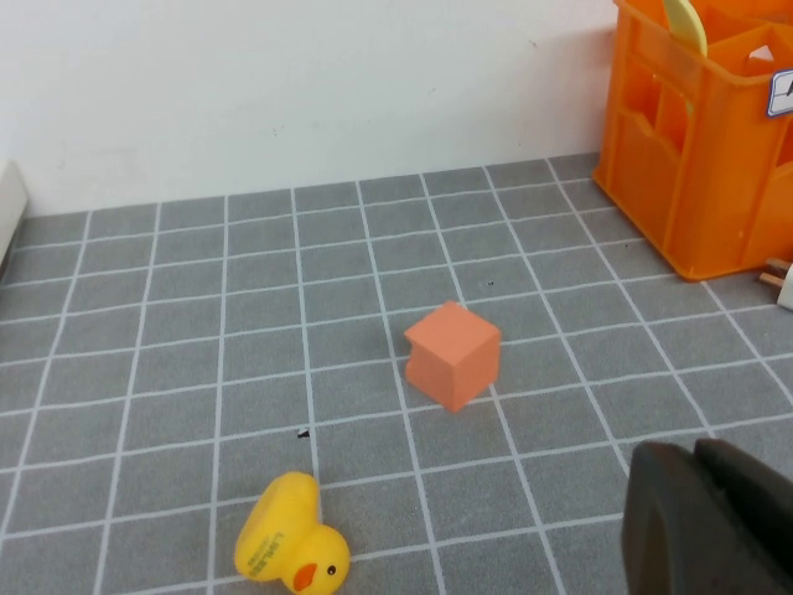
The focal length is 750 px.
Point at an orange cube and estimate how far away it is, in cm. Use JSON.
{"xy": [452, 355], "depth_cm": 37.4}
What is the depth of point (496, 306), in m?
0.457
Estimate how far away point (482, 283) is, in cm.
47.5
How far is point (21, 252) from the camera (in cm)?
53.0
